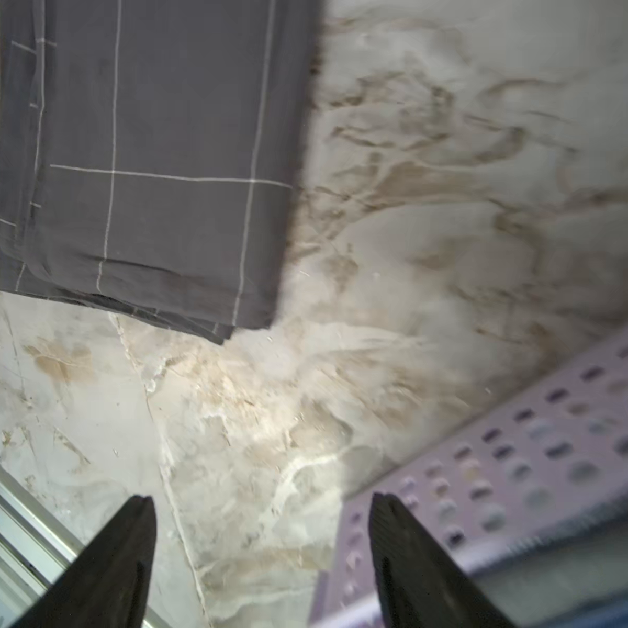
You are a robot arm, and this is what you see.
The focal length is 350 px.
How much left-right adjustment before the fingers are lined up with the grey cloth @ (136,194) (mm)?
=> 74 mm left.
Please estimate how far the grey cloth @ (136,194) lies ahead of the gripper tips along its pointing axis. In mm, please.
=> Looks like 144 mm.
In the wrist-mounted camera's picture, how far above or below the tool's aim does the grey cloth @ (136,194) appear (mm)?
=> That's 54 mm up, gripper frame.
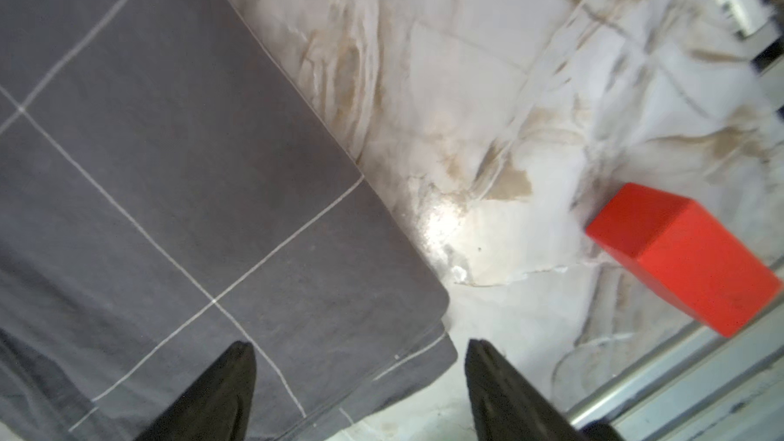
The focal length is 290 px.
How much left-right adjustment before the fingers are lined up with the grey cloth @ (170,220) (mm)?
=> 81 mm left.
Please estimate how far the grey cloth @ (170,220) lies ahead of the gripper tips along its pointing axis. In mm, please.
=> Looks like 40 mm.
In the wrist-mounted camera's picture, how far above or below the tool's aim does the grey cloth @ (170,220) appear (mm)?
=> That's 23 mm up, gripper frame.
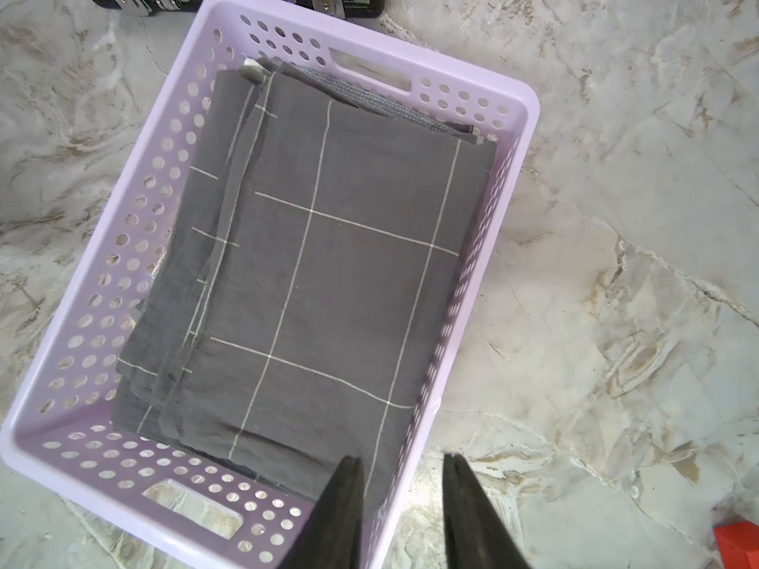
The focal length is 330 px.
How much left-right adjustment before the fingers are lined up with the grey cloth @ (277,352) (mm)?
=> 88 mm left.
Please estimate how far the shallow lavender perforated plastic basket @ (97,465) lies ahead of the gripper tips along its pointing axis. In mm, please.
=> Looks like 72 mm.
